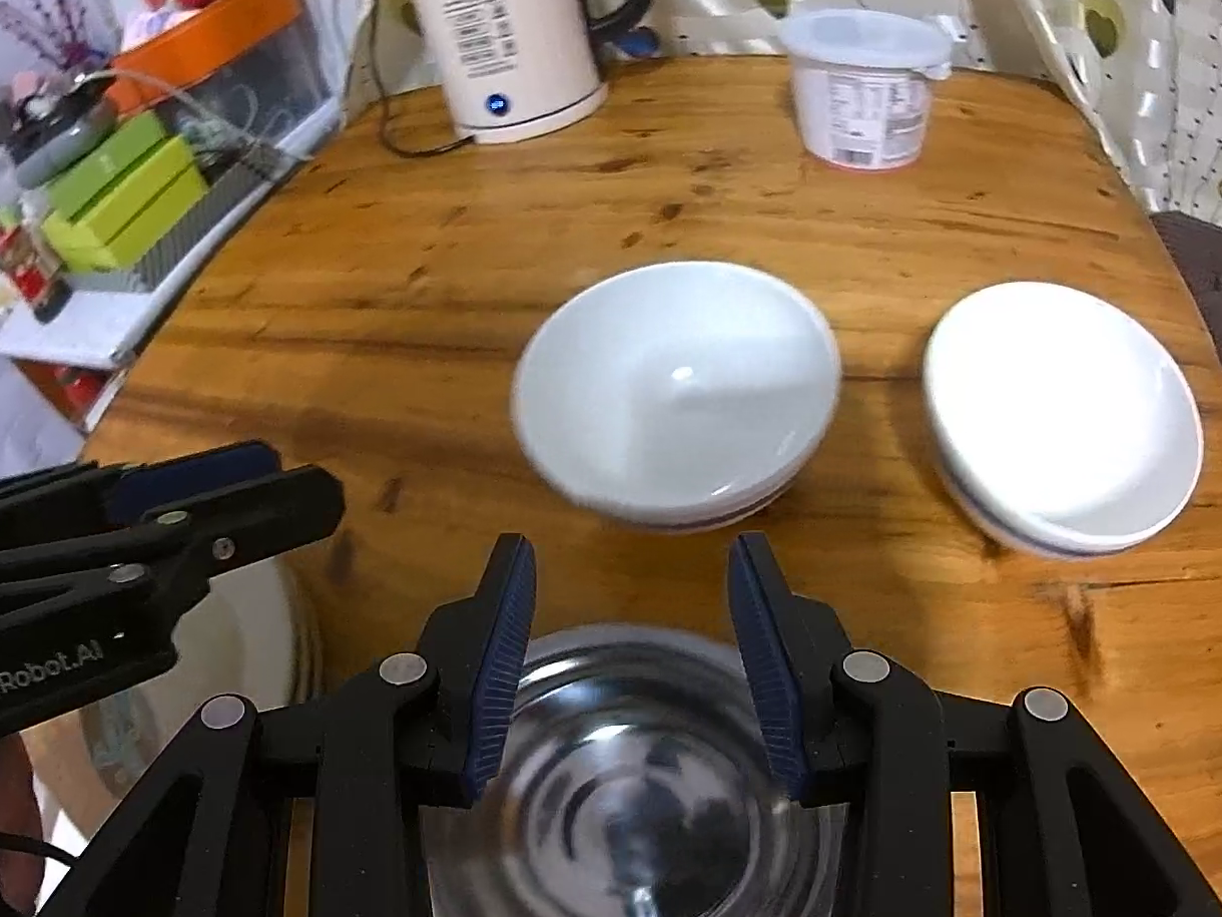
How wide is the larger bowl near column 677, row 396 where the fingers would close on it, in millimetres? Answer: 112
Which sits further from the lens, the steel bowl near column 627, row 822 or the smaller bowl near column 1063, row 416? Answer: smaller bowl
